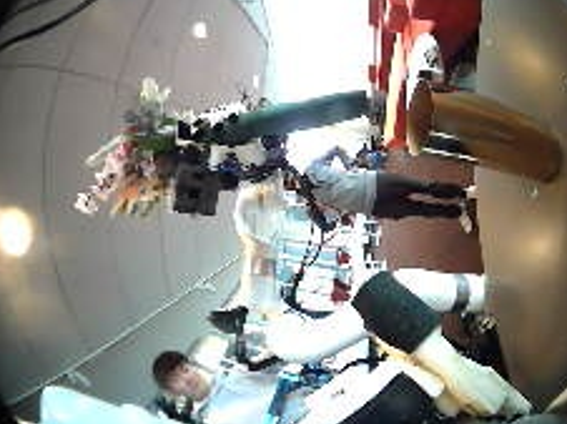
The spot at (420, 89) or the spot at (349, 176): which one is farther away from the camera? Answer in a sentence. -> Comparing how far the spot at (420, 89) and the spot at (349, 176) are from the camera, the farther is the spot at (349, 176).
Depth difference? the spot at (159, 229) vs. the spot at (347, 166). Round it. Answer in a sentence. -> In this image, the spot at (159, 229) is behind the spot at (347, 166) by roughly 0.3 m.
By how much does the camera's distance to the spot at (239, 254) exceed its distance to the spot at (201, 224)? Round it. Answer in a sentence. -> Along the viewing axis, the spot at (239, 254) lies beyond the spot at (201, 224) by 0.9 m.
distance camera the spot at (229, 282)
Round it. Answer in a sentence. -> By my estimate, the spot at (229, 282) is 3.1 m from the camera.
